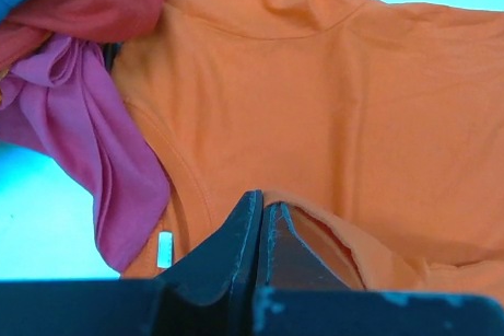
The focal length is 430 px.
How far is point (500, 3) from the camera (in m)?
0.390
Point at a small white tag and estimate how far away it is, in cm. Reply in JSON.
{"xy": [165, 251], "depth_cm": 32.0}
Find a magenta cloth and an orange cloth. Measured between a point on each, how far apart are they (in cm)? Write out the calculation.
Magenta cloth: pixel (63, 111), depth: about 27.3 cm
Orange cloth: pixel (447, 143), depth: about 36.0 cm
Offset in the image plane: about 28.0 cm
Depth offset = 36.0 - 27.3 = 8.7 cm
Straight-line distance = sqrt(offset in the image plane^2 + depth offset^2) = sqrt(28.0^2 + 8.7^2) = 29.3 cm
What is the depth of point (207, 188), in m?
0.335
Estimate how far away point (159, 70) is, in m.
0.346
